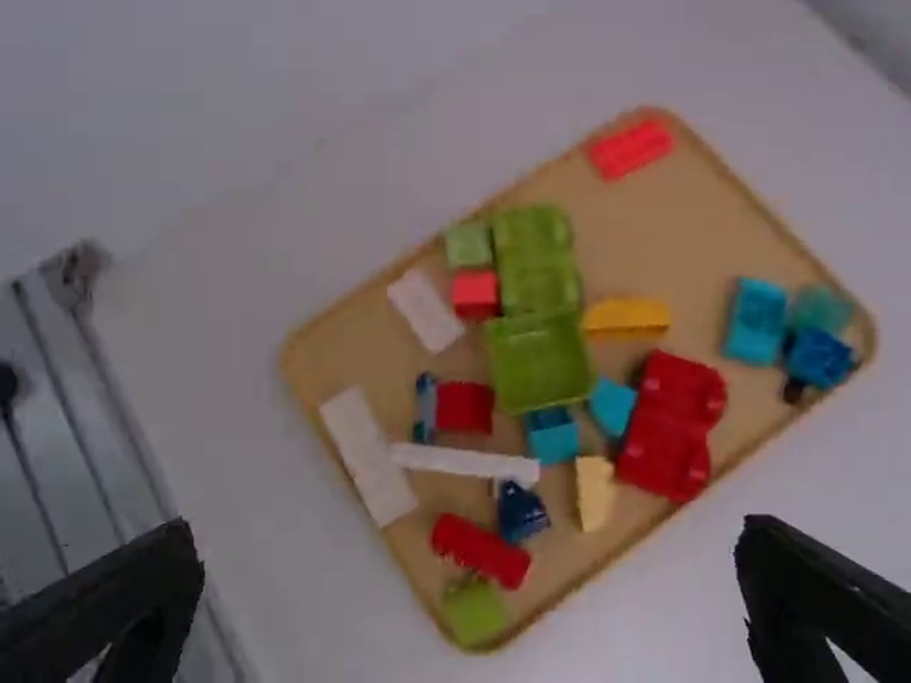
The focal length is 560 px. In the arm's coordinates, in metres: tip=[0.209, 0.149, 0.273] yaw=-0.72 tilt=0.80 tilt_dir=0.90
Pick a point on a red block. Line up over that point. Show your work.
Red block: pixel (483, 549)
Going straight down, the gripper lands at: (490, 547)
Offset right in the picture: about -0.004 m
Offset up in the picture: about -0.001 m
Picture right, in the arm's axes = (cos(yaw), sin(yaw)) = (cos(-0.72), sin(-0.72)) = (0.752, -0.659)
Picture up, in the arm's axes = (-sin(yaw), cos(yaw)) = (0.659, 0.752)
Move = offset right * picture right + offset up * picture up = -0.004 * (0.752, -0.659) + (-0.001) * (0.659, 0.752) = (-0.004, 0.002) m
Target = tip + move = (0.209, 0.149) + (-0.004, 0.002) = (0.205, 0.151) m
Length of the move = sqrt((-0.004)^2 + 0.002^2) = 0.004 m
Lined up already (within 0.02 m)? 0.004 < 0.02, so yes
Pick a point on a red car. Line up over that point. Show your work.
Red car: pixel (669, 429)
Going straight down, the gripper lands at: (490, 547)
Offset right in the picture: about 0.123 m
Offset up in the picture: about 0.076 m
Picture right, in the arm's axes = (cos(yaw), sin(yaw)) = (cos(-0.72), sin(-0.72)) = (0.752, -0.659)
Picture up, in the arm's axes = (-sin(yaw), cos(yaw)) = (0.659, 0.752)
Move = offset right * picture right + offset up * picture up = 0.123 * (0.752, -0.659) + 0.076 * (0.659, 0.752) = (0.143, -0.024) m
Target = tip + move = (0.209, 0.149) + (0.143, -0.024) = (0.352, 0.125) m
Length of the move = sqrt(0.143^2 + (-0.024)^2) = 0.145 m
Lined up already (within 0.02 m)? 0.145 >= 0.02, so no
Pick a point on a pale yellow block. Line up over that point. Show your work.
Pale yellow block: pixel (597, 493)
Going straight down, the gripper lands at: (490, 547)
Offset right in the picture: about 0.070 m
Offset up in the picture: about 0.034 m
Picture right, in the arm's axes = (cos(yaw), sin(yaw)) = (cos(-0.72), sin(-0.72)) = (0.752, -0.659)
Picture up, in the arm's axes = (-sin(yaw), cos(yaw)) = (0.659, 0.752)
Move = offset right * picture right + offset up * picture up = 0.070 * (0.752, -0.659) + 0.034 * (0.659, 0.752) = (0.075, -0.021) m
Target = tip + move = (0.209, 0.149) + (0.075, -0.021) = (0.284, 0.128) m
Length of the move = sqrt(0.075^2 + (-0.021)^2) = 0.078 m
Lined up already (within 0.02 m)? 0.078 >= 0.02, so no
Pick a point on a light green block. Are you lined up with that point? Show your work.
Light green block: pixel (473, 611)
Going straight down, the gripper lands at: (490, 547)
Offset right in the picture: about -0.011 m
Offset up in the picture: about -0.038 m
Picture right, in the arm's axes = (cos(yaw), sin(yaw)) = (cos(-0.72), sin(-0.72)) = (0.752, -0.659)
Picture up, in the arm's axes = (-sin(yaw), cos(yaw)) = (0.659, 0.752)
Move = offset right * picture right + offset up * picture up = -0.011 * (0.752, -0.659) + (-0.038) * (0.659, 0.752) = (-0.033, -0.021) m
Target = tip + move = (0.209, 0.149) + (-0.033, -0.021) = (0.176, 0.128) m
Length of the move = sqrt((-0.033)^2 + (-0.021)^2) = 0.039 m
Lined up (within 0.02 m)? 0.039 >= 0.02, so no
